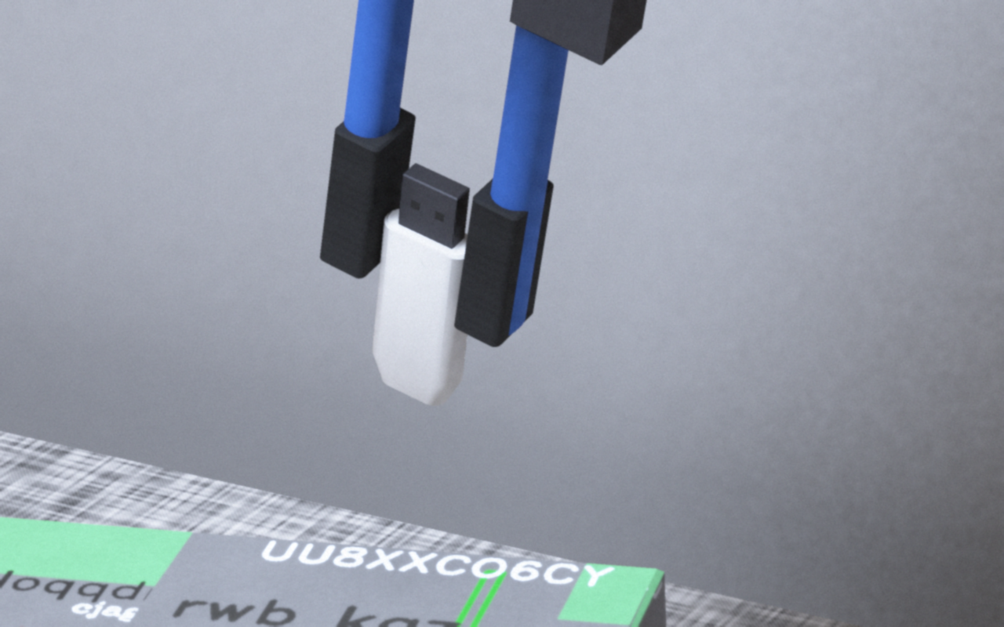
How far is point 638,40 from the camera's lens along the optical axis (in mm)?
1045

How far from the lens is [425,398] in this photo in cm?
82.9

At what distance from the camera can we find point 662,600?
0.582 meters

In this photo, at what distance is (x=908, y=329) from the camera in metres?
1.036

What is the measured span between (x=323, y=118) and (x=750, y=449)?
0.136 meters

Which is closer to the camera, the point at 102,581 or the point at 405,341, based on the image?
the point at 102,581

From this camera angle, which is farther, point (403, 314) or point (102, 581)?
point (403, 314)

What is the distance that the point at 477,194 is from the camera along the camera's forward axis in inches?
31.11

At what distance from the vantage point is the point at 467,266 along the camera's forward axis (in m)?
0.799

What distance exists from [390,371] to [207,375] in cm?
33.0

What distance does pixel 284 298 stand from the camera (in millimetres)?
1131

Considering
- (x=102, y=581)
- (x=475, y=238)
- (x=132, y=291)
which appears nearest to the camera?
(x=102, y=581)

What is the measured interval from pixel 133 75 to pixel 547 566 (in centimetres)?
56.3

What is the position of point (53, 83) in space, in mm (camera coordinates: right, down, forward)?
(-116, -60, 1144)

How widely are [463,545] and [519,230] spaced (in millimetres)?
278

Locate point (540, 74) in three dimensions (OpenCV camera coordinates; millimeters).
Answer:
(7, -42, 768)

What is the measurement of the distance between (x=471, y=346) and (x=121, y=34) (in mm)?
122

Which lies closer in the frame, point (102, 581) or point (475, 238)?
point (102, 581)

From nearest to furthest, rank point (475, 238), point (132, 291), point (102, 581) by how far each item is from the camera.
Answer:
point (102, 581) < point (475, 238) < point (132, 291)

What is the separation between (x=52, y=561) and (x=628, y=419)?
506mm

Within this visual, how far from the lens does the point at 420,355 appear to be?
0.823 m

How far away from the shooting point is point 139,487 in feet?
3.592

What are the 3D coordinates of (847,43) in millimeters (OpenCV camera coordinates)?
(80, -62, 1015)
